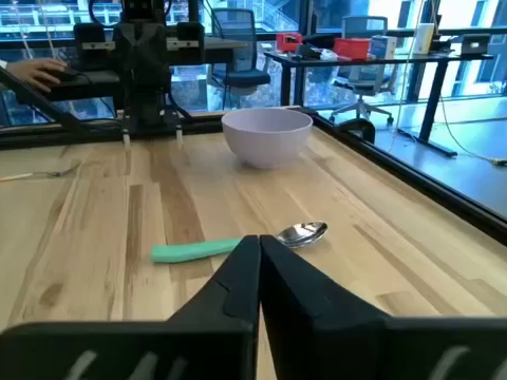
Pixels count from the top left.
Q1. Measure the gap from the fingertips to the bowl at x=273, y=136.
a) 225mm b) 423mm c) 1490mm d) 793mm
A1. b)

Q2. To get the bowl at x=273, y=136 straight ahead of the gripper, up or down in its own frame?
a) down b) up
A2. a)

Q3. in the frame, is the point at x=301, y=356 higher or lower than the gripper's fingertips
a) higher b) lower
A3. b)

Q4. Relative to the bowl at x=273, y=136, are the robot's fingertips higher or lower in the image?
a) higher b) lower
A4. b)

